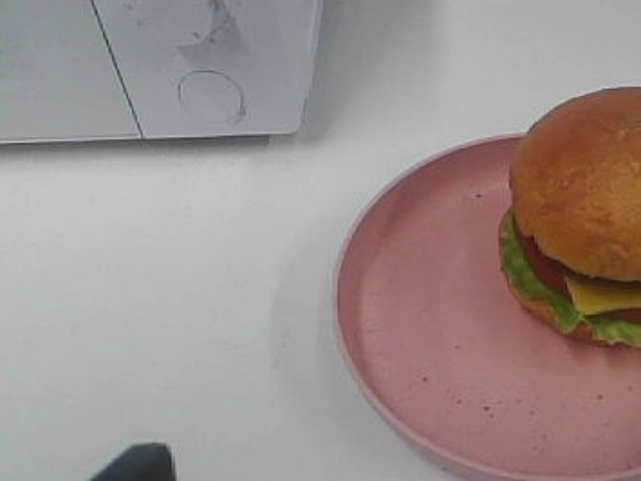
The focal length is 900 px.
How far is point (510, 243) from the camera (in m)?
0.44
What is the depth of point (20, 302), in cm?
47.2
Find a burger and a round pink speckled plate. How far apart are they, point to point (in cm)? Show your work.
Burger: at (625, 221), depth ≈ 37.4 cm
Round pink speckled plate: at (533, 411), depth ≈ 41.2 cm
Difference across the image ≈ 9.1 cm
Depth difference = 41.2 - 37.4 = 3.8 cm
Straight-line distance = sqrt(difference across the image^2 + depth difference^2) = sqrt(9.1^2 + 3.8^2) = 9.9 cm
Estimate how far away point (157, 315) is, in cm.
46.3
